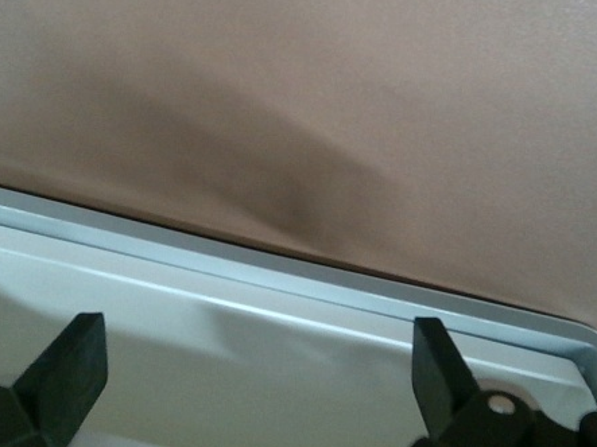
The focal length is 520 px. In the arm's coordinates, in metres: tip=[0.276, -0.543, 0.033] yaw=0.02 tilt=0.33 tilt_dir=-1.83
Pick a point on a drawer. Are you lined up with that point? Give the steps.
Drawer: pixel (260, 269)
Going straight down, the gripper lands at: (265, 315)
Gap right in the image ≈ -0.003 m
Gap up in the image ≈ 0.010 m
Image right, in the arm's axes = (cos(yaw), sin(yaw)) = (cos(0.02), sin(0.02)) = (1.000, 0.020)
Image up, in the arm's axes = (-sin(yaw), cos(yaw)) = (-0.020, 1.000)
Move = gap right × image right + gap up × image up = -0.003 × (1.000, 0.020) + 0.010 × (-0.020, 1.000) = (-0.003, 0.010) m
Goal = tip + move = (0.276, -0.543) + (-0.003, 0.010) = (0.273, -0.533) m
Length of the move = √((-0.003)² + 0.010²) = 0.010 m
Lined up (within 0.02 m)? 0.010 < 0.02, so yes
